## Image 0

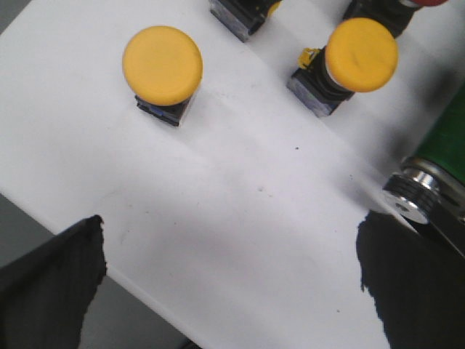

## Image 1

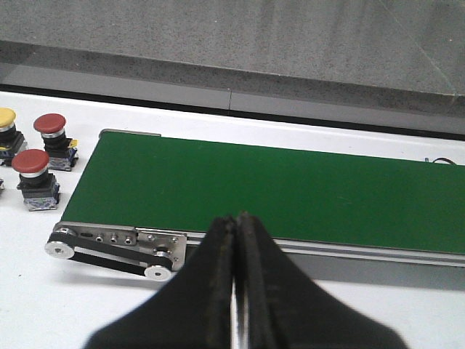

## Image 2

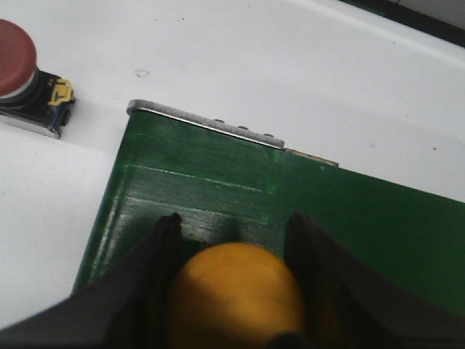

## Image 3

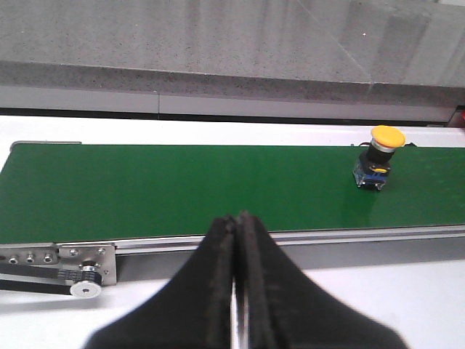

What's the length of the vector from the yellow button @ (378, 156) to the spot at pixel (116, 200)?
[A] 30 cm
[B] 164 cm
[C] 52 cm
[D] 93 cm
[A] 30 cm
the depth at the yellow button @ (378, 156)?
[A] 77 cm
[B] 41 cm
[B] 41 cm
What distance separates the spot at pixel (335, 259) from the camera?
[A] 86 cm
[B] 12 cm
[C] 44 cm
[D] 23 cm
[C] 44 cm
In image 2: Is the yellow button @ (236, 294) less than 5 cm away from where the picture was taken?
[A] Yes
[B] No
[B] No
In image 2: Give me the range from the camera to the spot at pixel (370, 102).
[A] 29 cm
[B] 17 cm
[A] 29 cm
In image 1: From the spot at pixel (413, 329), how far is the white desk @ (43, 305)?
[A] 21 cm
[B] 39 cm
[B] 39 cm
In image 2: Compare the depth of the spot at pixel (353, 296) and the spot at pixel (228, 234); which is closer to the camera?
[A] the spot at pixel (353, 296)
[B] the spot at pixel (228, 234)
[A] the spot at pixel (353, 296)
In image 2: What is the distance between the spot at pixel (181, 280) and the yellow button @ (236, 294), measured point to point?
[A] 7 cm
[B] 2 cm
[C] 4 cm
[B] 2 cm
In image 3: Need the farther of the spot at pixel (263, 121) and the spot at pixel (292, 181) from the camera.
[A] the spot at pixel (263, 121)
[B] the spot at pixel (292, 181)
[A] the spot at pixel (263, 121)
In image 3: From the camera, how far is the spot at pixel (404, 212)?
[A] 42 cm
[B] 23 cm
[A] 42 cm
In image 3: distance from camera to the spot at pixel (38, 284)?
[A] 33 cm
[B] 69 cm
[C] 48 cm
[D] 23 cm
[A] 33 cm
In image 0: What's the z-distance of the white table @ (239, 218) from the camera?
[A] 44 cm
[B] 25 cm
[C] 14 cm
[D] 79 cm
[B] 25 cm
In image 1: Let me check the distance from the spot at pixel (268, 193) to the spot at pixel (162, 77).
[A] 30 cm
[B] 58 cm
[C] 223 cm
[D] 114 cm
[A] 30 cm
